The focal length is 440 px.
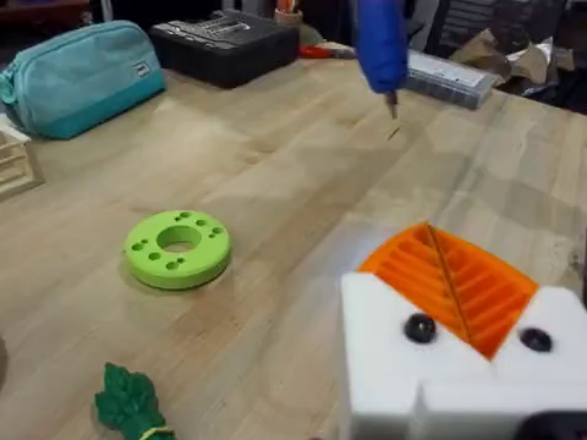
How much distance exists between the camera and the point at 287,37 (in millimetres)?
814

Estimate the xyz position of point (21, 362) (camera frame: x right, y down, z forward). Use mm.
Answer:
(-184, 97, 313)

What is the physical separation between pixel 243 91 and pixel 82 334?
490 mm

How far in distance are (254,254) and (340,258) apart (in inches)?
3.20

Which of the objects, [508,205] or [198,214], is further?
[508,205]

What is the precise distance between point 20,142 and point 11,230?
0.290 feet

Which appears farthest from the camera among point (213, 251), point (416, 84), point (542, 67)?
point (542, 67)

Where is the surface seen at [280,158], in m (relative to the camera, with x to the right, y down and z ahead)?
(-0.016, -0.078, 0.566)

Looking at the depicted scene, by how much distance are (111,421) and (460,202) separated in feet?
1.39

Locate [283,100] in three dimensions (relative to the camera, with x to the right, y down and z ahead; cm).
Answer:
(-1.6, -18.8, 70.8)

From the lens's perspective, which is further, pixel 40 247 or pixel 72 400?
pixel 40 247

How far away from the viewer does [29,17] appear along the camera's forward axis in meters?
1.34

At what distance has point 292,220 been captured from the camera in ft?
1.52

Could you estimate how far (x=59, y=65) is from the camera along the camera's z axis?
1.764 ft

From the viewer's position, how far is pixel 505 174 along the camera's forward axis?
59.1cm

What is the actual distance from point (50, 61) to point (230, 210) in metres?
0.28

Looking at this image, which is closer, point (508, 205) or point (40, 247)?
point (40, 247)

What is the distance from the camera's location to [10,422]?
0.28m

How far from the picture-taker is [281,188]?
20.11 inches

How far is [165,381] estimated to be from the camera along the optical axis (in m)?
0.31

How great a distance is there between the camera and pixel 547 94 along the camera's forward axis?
154.5cm

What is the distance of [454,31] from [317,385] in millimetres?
1730

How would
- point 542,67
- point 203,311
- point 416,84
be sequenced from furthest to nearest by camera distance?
point 542,67, point 416,84, point 203,311
